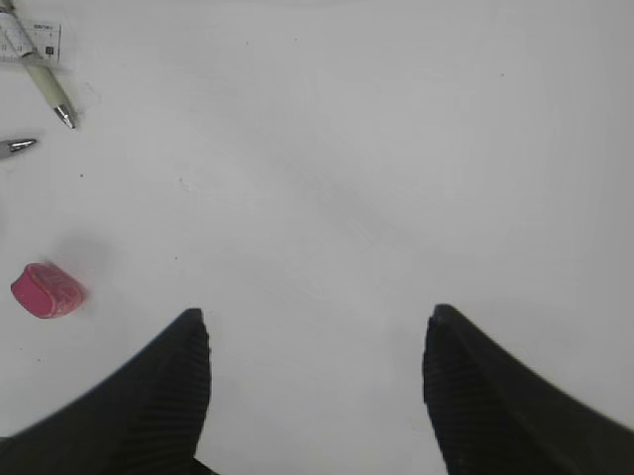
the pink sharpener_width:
39mm
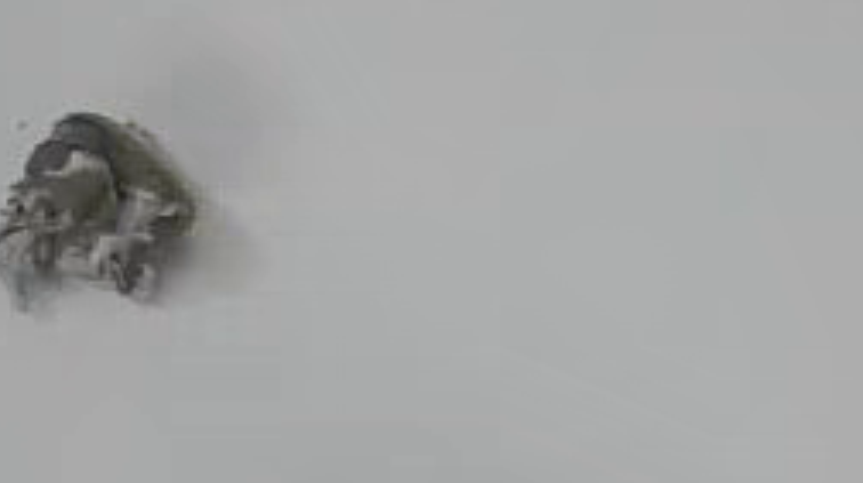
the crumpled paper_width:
34mm
